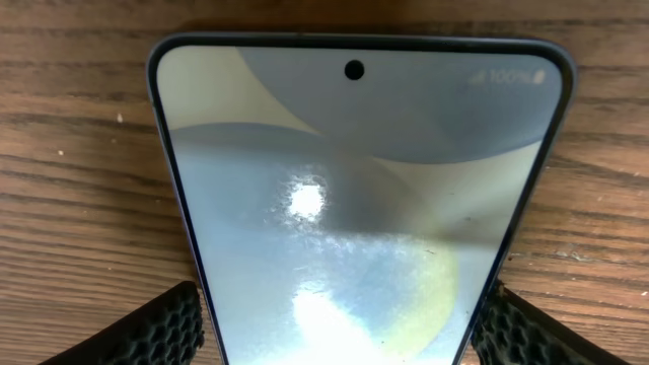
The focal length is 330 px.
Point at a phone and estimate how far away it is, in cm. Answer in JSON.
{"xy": [357, 145], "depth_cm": 6.9}
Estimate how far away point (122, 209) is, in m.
0.087
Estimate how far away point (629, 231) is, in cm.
8.3
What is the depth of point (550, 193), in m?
0.078
